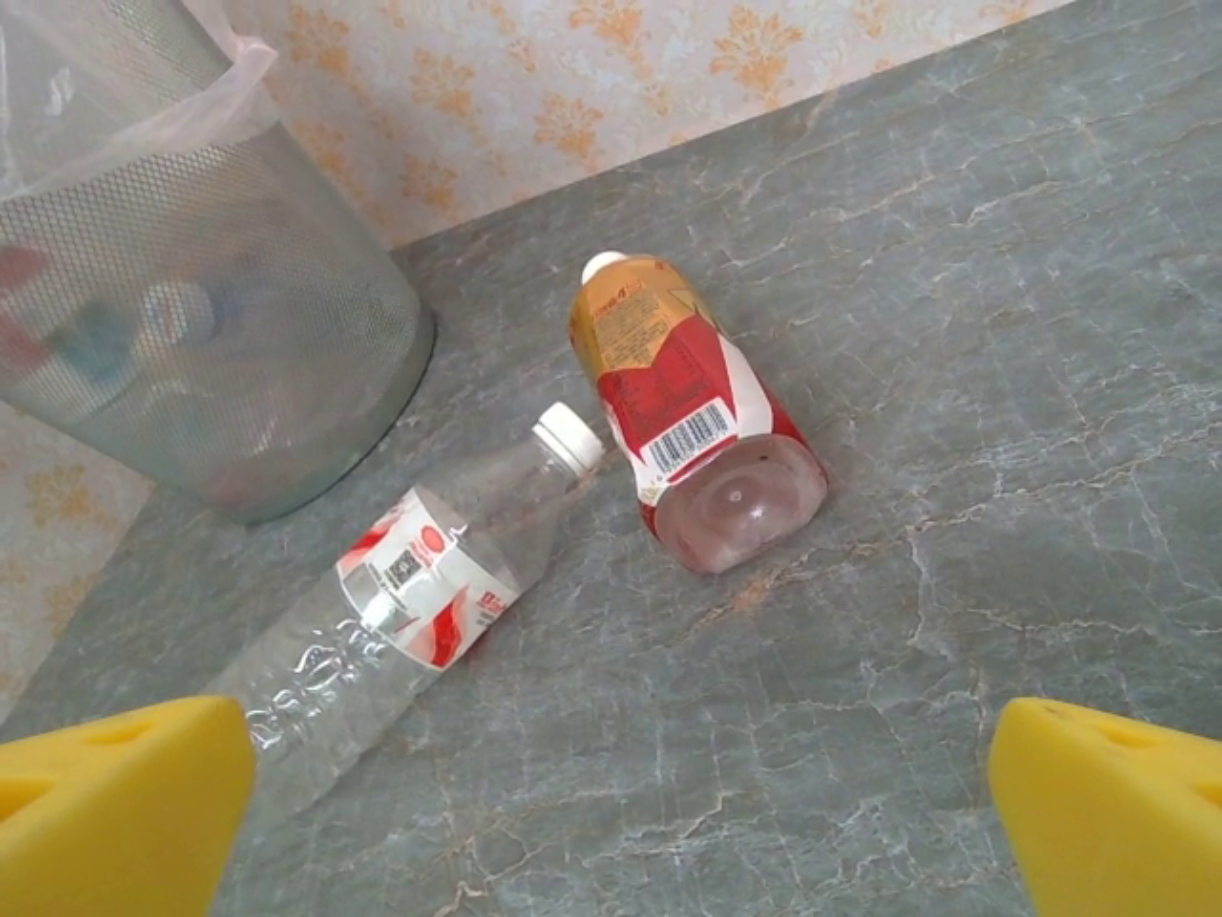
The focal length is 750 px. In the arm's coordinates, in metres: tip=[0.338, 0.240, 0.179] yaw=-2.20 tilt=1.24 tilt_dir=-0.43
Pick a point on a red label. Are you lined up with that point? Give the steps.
Red label: at (682, 407)
Going straight down, the gripper lands: below the picture
Offset right in the picture ≈ -0.027 m
Offset up in the picture ≈ 0.153 m
Picture right, in the arm's axes = (cos(yaw), sin(yaw)) = (cos(-2.20), sin(-2.20)) = (-0.589, -0.808)
Picture up, in the arm's axes = (-sin(yaw), cos(yaw)) = (0.808, -0.589)
Move = offset right * picture right + offset up * picture up = -0.027 * (-0.589, -0.808) + 0.153 * (0.808, -0.589) = (0.140, -0.068) m
New position = tip + move = (0.338, 0.240) + (0.140, -0.068) = (0.478, 0.172) m
Length of the move = sqrt(0.140^2 + (-0.068)^2) = 0.156 m
Lined up (within 0.02 m)? 0.156 >= 0.02, so no
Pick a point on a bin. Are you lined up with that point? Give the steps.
Bin: at (189, 363)
Going straight down, the gripper lands: below the picture
Offset right in the picture ≈ -0.285 m
Offset up in the picture ≈ 0.268 m
Picture right, in the arm's axes = (cos(yaw), sin(yaw)) = (cos(-2.20), sin(-2.20)) = (-0.589, -0.808)
Picture up, in the arm's axes = (-sin(yaw), cos(yaw)) = (0.808, -0.589)
Move = offset right * picture right + offset up * picture up = -0.285 * (-0.589, -0.808) + 0.268 * (0.808, -0.589) = (0.384, 0.072) m
New position = tip + move = (0.338, 0.240) + (0.384, 0.072) = (0.722, 0.312) m
Length of the move = sqrt(0.384^2 + 0.072^2) = 0.391 m
Lined up (within 0.02 m)? 0.391 >= 0.02, so no
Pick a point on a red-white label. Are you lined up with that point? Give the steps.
Red-white label: at (401, 593)
Going straight down, the gripper lands: below the picture
Offset right in the picture ≈ -0.156 m
Offset up in the picture ≈ 0.121 m
Picture right, in the arm's axes = (cos(yaw), sin(yaw)) = (cos(-2.20), sin(-2.20)) = (-0.589, -0.808)
Picture up, in the arm's axes = (-sin(yaw), cos(yaw)) = (0.808, -0.589)
Move = offset right * picture right + offset up * picture up = -0.156 * (-0.589, -0.808) + 0.121 * (0.808, -0.589) = (0.190, 0.055) m
New position = tip + move = (0.338, 0.240) + (0.190, 0.055) = (0.528, 0.295) m
Length of the move = sqrt(0.190^2 + 0.055^2) = 0.198 m
Lined up (within 0.02 m)? 0.198 >= 0.02, so no
